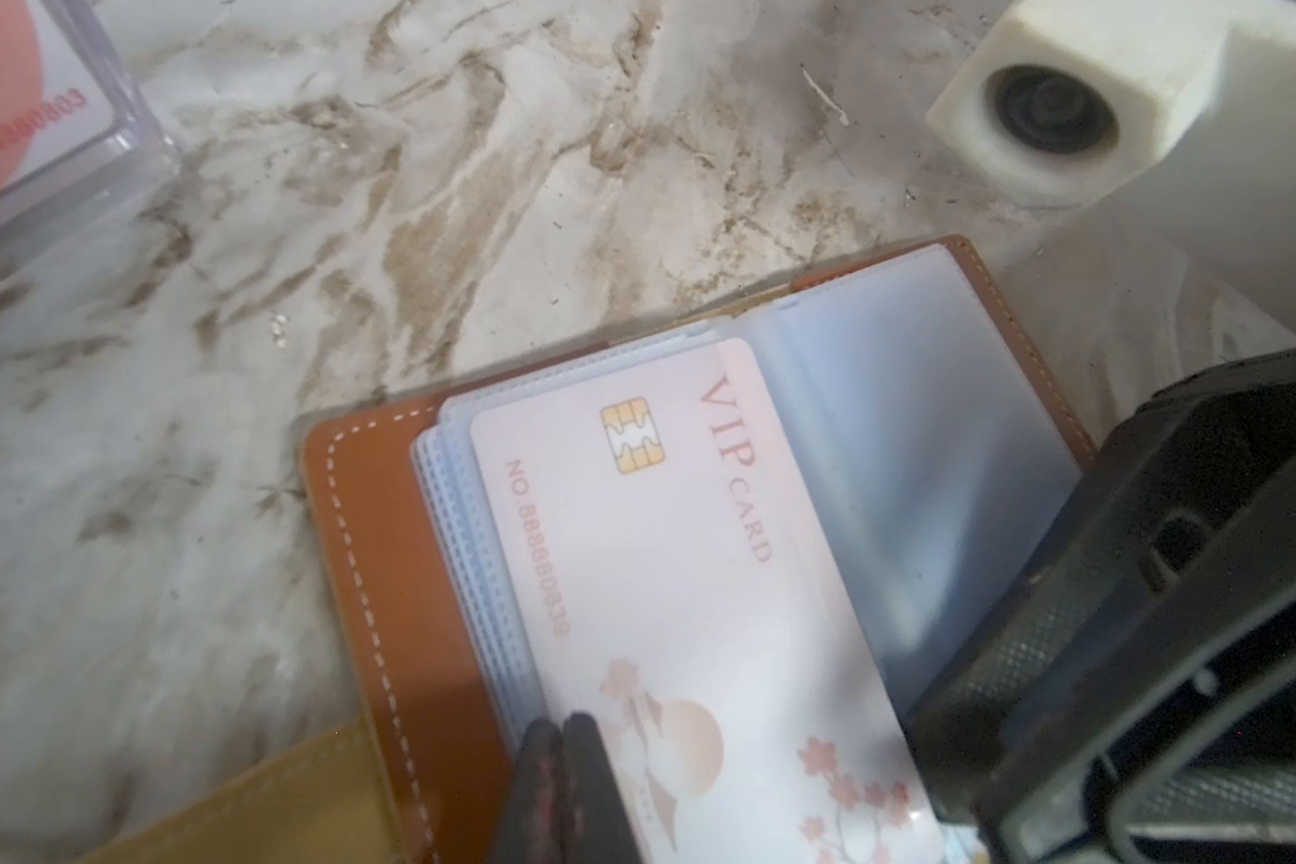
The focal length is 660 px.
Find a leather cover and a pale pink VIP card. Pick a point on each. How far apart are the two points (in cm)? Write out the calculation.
Leather cover: at (413, 656), depth ≈ 9.9 cm
Pale pink VIP card: at (684, 604), depth ≈ 10.6 cm
Offset in the image plane ≈ 4.3 cm
Depth offset = 10.6 − 9.9 = 0.7 cm
Total distance = √(offset in the image plane² + depth offset²) = √(4.3² + 0.7²) = 4.4 cm
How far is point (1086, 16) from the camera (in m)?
0.095
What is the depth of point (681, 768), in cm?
9.9
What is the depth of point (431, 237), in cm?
13.0
